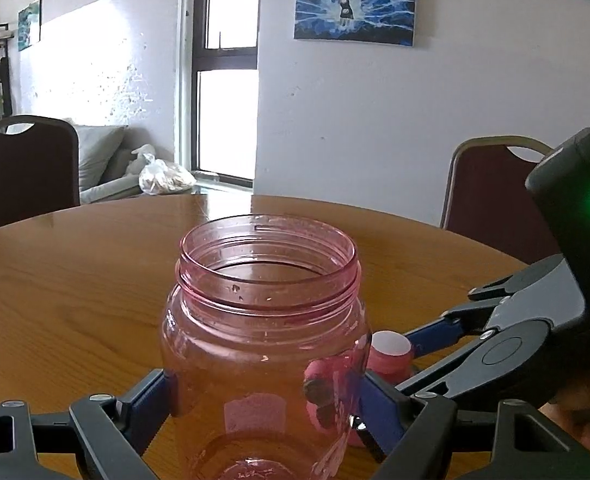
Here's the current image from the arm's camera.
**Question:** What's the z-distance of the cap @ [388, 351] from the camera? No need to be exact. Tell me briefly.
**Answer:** Somewhere near 23 cm.

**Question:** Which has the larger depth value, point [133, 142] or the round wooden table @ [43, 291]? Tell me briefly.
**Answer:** Point [133, 142], I'd say.

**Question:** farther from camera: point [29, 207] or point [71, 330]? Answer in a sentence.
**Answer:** Point [29, 207] is more distant.

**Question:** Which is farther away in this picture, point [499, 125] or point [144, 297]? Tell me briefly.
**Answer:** Point [499, 125], I'd say.

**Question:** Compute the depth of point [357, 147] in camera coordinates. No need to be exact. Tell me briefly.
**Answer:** Close to 139 cm.

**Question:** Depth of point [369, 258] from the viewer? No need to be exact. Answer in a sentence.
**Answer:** I'd say 49 cm.

